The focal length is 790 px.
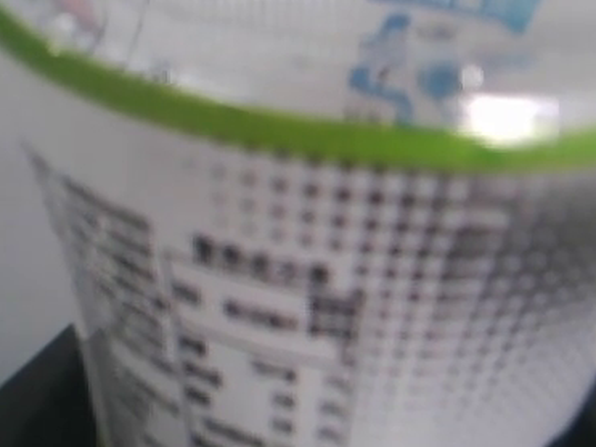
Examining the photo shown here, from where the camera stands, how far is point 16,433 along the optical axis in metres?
0.086

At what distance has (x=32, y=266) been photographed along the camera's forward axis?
23.1 cm

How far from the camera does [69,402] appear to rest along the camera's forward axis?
0.097m

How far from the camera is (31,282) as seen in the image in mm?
226
